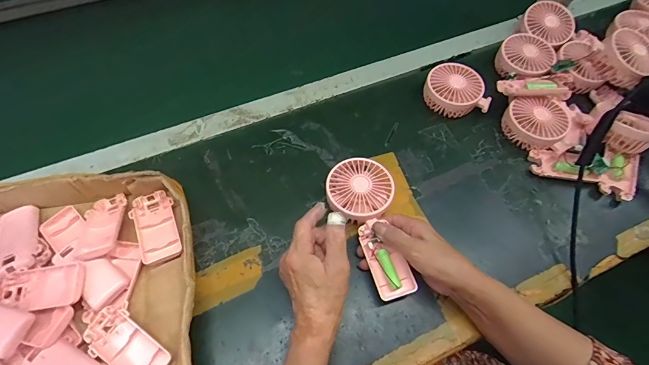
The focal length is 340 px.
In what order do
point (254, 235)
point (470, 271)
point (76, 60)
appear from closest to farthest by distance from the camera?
point (470, 271) → point (254, 235) → point (76, 60)

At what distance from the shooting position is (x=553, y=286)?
1.421 ft

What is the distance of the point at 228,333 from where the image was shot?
1.304 ft

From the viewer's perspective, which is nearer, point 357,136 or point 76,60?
point 357,136

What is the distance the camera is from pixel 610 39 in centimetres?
52.3

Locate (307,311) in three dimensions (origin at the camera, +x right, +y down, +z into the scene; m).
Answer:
(-0.017, 0.128, 0.341)

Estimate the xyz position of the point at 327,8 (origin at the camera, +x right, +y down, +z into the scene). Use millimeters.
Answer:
(7, -367, 724)

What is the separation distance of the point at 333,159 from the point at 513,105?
0.286 m

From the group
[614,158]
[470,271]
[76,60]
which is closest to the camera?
[470,271]

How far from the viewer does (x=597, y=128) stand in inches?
20.31

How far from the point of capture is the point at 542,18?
24.00 inches

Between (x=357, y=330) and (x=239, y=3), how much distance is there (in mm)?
764

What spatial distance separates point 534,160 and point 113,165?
2.046 ft

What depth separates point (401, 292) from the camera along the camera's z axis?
40.0cm

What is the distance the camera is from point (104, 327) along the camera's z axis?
1.240 ft

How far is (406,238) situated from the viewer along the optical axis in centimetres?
39.2

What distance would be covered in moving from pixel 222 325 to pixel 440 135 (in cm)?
41.1

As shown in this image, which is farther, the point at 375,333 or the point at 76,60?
the point at 76,60

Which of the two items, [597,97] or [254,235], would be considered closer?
[254,235]

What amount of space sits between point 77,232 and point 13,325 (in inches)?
4.43

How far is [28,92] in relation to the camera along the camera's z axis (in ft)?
2.515

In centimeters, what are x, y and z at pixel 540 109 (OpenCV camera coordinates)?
(32.2, -10.9, 51.1)

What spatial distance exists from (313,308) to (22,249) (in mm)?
354
